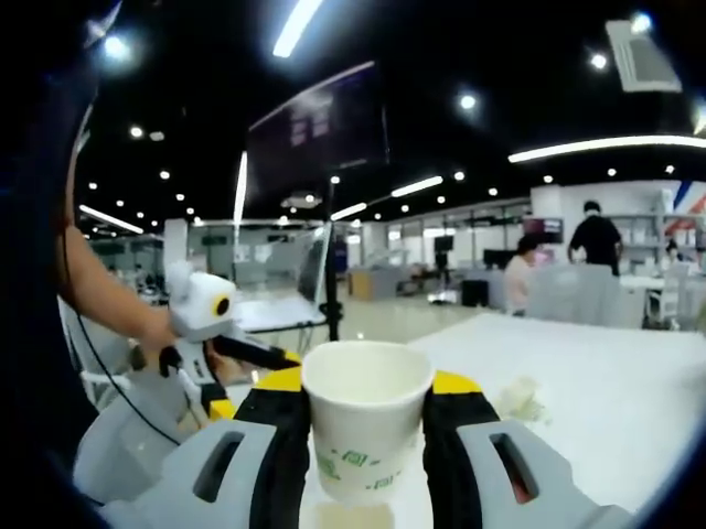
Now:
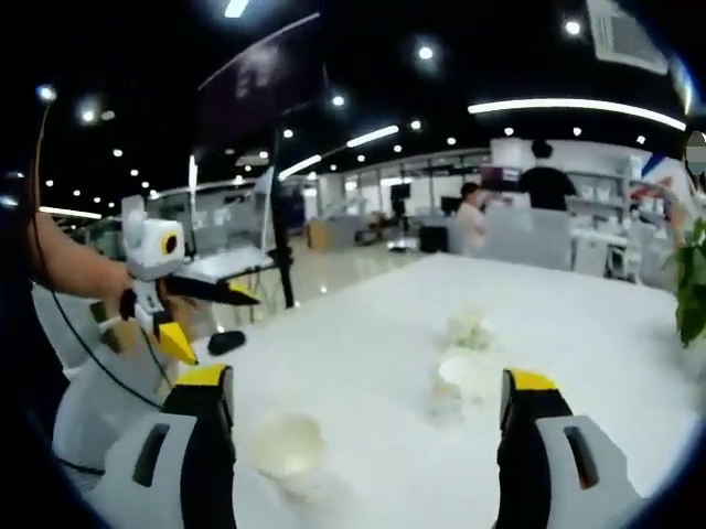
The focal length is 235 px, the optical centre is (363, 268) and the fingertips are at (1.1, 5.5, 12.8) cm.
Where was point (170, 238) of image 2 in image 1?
[222, 301]
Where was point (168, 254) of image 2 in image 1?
[219, 316]
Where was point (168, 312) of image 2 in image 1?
[216, 379]
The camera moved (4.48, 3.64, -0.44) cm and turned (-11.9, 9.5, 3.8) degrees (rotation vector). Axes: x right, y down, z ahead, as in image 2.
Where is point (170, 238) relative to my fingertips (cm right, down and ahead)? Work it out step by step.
Match in image 1: (222, 301)
Lens distortion: too large to triangulate
Depth ≈ 20.5 cm
Right of the camera ≈ -22.8 cm
Down from the camera ≈ -3.5 cm
Offset = (right, down, depth) - fingertips = (-22.8, -3.5, 20.5) - (1.1, 5.5, 12.8) = (-23.9, -9.0, 7.7) cm
Between the fingers? no
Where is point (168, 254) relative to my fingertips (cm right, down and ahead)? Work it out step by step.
Match in image 1: (219, 316)
Lens distortion: too large to triangulate
Depth ≈ 20.8 cm
Right of the camera ≈ -23.4 cm
Down from the camera ≈ -1.7 cm
Offset = (right, down, depth) - fingertips = (-23.4, -1.7, 20.8) - (1.1, 5.5, 12.8) = (-24.5, -7.2, 8.0) cm
Between the fingers? no
